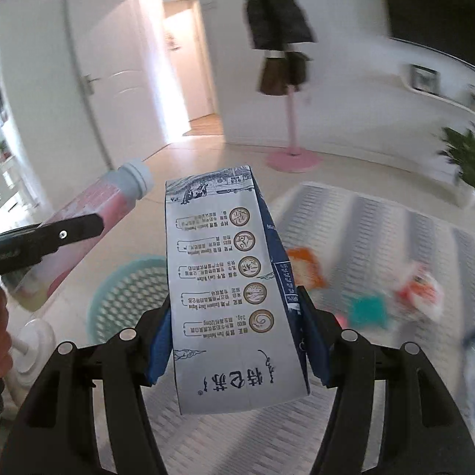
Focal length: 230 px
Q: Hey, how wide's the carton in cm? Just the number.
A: 5.8
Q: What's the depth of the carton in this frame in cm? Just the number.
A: 10.2
